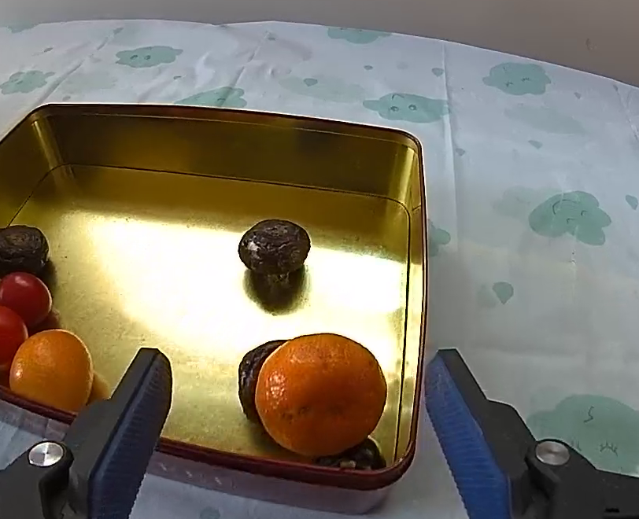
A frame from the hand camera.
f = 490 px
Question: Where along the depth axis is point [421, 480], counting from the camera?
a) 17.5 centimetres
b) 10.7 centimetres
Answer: a)

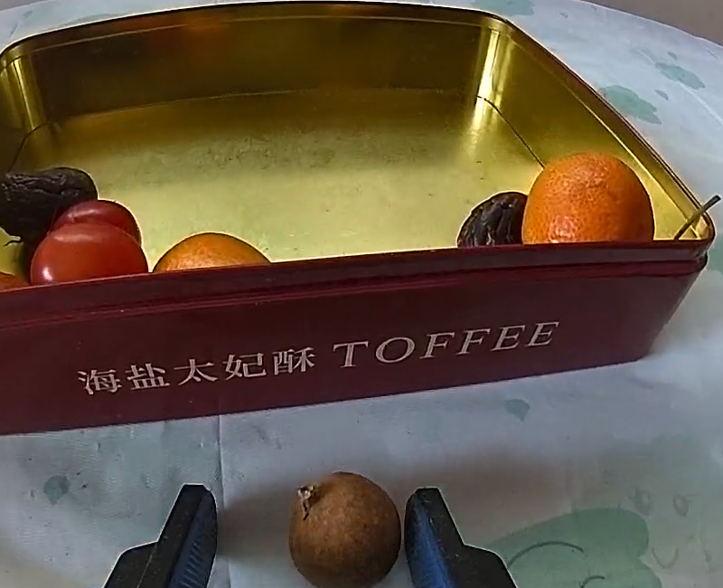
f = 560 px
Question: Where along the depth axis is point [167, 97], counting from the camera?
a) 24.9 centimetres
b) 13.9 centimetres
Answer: a)

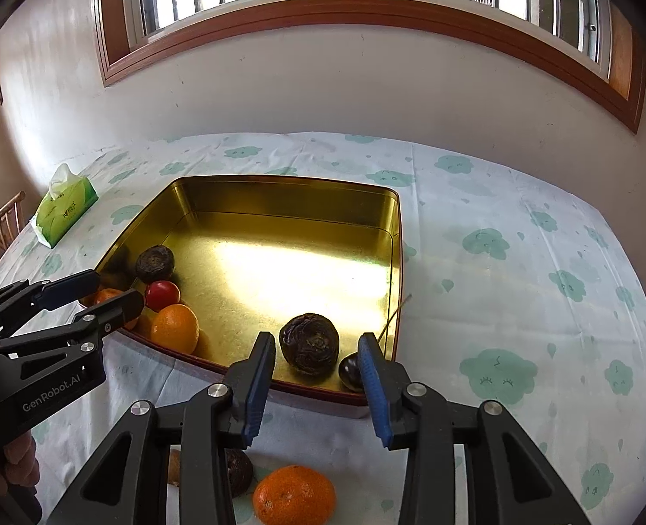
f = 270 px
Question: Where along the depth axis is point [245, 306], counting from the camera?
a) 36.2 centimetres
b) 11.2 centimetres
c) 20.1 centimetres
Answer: c)

